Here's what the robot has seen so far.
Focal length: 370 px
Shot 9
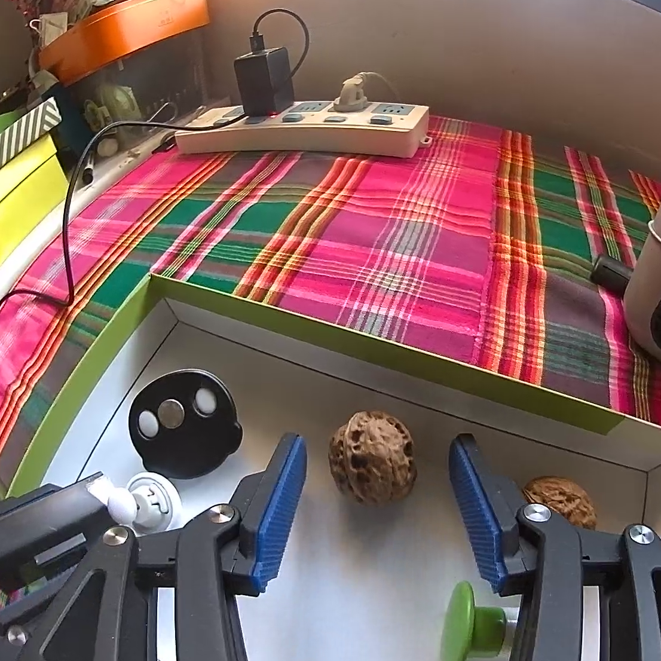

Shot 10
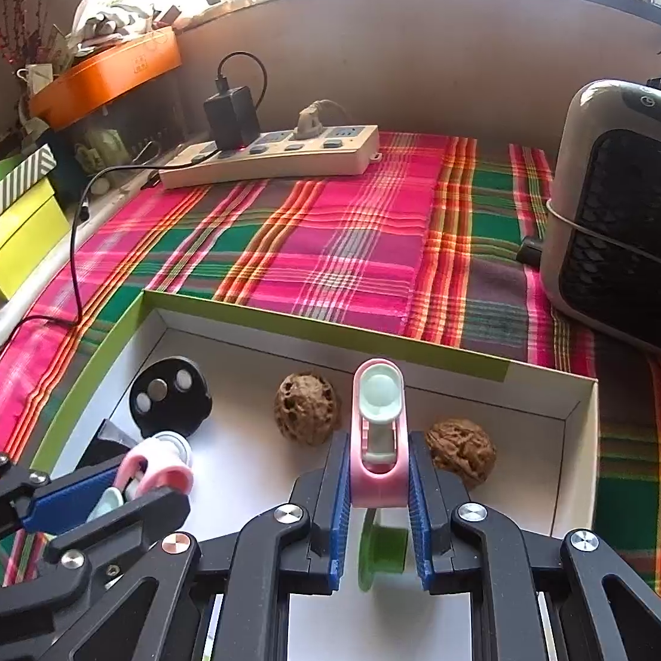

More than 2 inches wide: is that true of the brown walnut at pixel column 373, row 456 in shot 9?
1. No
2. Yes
1
